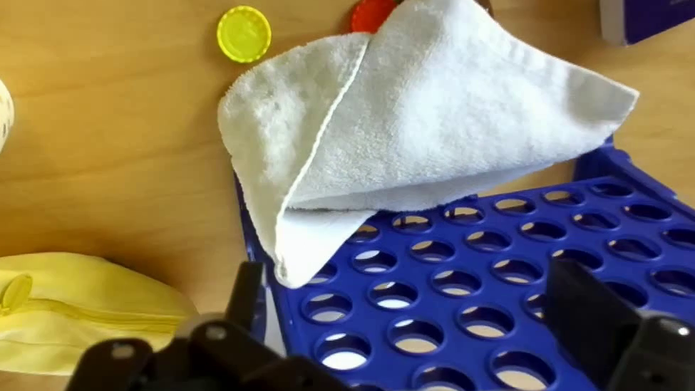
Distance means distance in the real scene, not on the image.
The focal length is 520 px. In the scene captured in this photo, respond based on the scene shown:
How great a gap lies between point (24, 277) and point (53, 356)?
0.227 feet

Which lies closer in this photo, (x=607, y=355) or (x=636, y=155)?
(x=607, y=355)

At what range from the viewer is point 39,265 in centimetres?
32.7

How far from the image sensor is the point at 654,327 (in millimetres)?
120

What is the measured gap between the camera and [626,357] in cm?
10.1

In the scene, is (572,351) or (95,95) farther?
(95,95)

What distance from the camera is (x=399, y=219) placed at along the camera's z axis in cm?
34.2

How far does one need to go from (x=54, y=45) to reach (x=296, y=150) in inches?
6.32

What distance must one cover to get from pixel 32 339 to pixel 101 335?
4.4 cm

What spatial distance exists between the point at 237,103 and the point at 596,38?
0.255m

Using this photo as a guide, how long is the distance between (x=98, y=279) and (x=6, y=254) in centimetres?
6.8

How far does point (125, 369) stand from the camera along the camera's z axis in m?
0.097

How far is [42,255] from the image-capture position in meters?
0.335

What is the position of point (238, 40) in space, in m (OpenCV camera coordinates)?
(-0.066, -0.094, 0.316)

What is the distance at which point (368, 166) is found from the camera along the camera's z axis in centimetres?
28.0

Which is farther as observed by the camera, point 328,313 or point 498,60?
point 498,60

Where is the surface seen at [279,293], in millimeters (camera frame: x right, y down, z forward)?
(-37, 52, 273)

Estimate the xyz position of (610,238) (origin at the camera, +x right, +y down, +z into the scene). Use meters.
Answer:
(0.150, 0.025, 0.311)

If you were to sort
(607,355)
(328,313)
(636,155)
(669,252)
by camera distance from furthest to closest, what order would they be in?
1. (636,155)
2. (669,252)
3. (328,313)
4. (607,355)

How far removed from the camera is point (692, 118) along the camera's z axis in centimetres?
43.6

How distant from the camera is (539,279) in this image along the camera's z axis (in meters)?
0.287

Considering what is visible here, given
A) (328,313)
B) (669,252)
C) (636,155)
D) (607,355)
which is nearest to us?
(607,355)

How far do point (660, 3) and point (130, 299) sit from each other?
391mm
